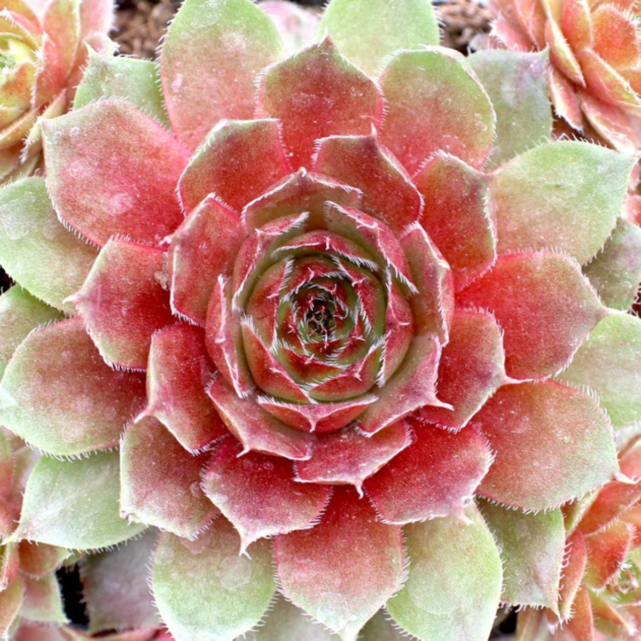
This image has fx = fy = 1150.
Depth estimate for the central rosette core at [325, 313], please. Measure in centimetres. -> 14.8 cm
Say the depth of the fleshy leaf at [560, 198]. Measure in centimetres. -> 15.0 cm
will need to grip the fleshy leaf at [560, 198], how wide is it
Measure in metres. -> 0.016 m
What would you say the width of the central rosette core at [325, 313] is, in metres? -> 0.033 m
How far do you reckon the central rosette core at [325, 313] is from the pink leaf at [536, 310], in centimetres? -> 2.7 cm
